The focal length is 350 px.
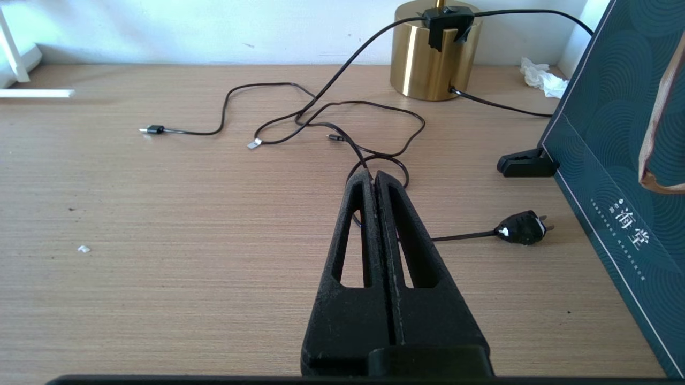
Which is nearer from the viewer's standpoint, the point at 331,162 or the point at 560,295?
the point at 560,295

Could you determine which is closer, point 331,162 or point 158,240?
point 158,240

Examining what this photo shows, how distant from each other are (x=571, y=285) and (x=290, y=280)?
0.247 meters

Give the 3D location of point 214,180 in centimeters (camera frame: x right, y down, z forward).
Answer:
(-14.6, -1.5, 38.9)

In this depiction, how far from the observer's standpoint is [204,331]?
272mm

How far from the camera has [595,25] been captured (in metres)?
0.491

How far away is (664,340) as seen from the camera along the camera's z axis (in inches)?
9.92

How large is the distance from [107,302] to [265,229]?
0.145 meters

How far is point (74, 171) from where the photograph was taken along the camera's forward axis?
1.319 feet

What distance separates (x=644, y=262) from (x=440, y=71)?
31.5 cm

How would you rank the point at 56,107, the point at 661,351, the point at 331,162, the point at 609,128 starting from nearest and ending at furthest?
1. the point at 661,351
2. the point at 609,128
3. the point at 331,162
4. the point at 56,107

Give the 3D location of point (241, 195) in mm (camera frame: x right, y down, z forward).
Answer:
(-111, 2, 373)

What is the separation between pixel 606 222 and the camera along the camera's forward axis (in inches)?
12.28

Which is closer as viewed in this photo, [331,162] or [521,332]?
[521,332]

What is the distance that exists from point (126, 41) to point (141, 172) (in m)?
0.295

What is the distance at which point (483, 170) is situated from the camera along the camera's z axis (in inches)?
15.75

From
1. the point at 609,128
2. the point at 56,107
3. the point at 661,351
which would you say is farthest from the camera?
the point at 56,107

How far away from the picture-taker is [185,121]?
46.8 cm

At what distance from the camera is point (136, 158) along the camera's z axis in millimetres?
417

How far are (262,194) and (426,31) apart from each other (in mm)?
288

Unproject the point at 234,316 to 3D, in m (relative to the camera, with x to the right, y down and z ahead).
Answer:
(-0.089, 0.100, 0.280)

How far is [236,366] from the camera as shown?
10.01 inches

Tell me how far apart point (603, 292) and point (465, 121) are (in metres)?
0.259
